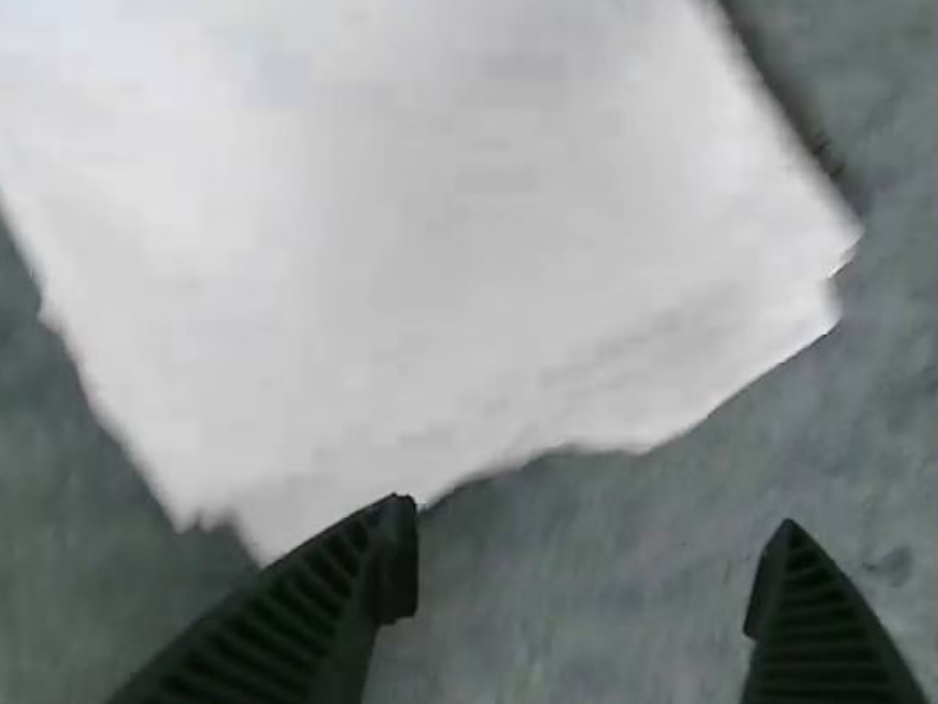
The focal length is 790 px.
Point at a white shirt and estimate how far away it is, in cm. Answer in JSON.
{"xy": [402, 213], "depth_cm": 21.9}
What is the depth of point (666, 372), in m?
0.233
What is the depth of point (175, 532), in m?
0.218
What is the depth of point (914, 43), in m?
0.237
